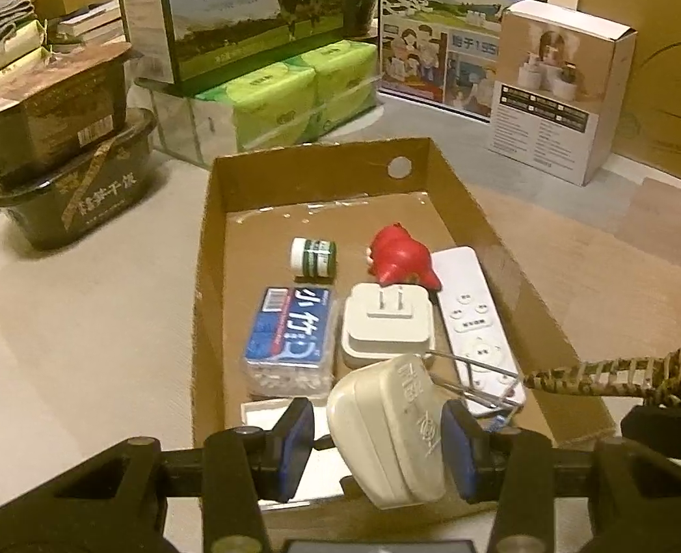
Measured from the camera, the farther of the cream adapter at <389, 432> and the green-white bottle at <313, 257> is the green-white bottle.
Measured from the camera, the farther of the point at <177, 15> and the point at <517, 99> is the point at <517, 99>.
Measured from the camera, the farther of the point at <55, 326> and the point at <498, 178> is the point at <498, 178>.
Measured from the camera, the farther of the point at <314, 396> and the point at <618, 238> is the point at <618, 238>.
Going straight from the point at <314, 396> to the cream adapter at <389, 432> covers 17.5 centimetres.
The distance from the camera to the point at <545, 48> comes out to 44.5 centimetres.
